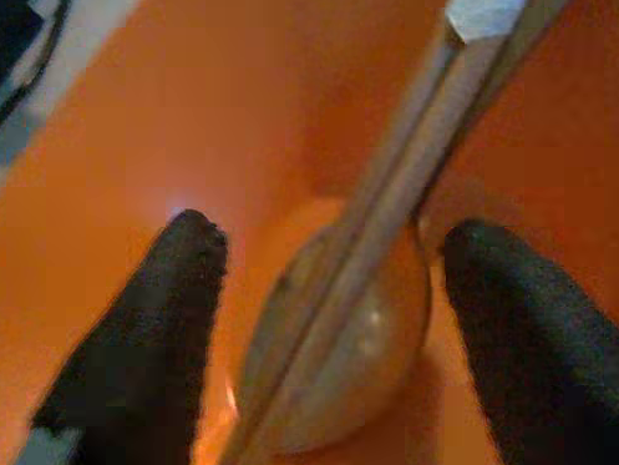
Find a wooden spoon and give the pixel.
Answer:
[341, 344]

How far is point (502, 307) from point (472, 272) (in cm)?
1.1

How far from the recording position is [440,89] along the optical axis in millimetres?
83

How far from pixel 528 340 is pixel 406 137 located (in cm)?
3.7

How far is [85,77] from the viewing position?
13.4cm

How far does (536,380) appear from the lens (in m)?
0.070

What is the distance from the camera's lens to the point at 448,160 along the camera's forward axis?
89mm

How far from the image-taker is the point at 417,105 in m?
0.085

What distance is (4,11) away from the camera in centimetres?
28.9

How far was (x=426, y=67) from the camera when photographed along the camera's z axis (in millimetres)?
85

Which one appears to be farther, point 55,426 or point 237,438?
point 237,438

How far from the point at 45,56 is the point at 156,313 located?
281 mm

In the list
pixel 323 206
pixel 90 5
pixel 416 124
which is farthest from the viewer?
pixel 90 5

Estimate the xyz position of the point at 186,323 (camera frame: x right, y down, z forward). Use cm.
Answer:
(-1.8, 1.3, 7.3)

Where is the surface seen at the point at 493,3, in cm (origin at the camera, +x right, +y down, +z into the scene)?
(3.0, -3.7, 8.1)

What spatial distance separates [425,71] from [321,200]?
8.5 centimetres

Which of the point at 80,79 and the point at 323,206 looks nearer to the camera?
the point at 80,79

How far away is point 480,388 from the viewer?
87mm
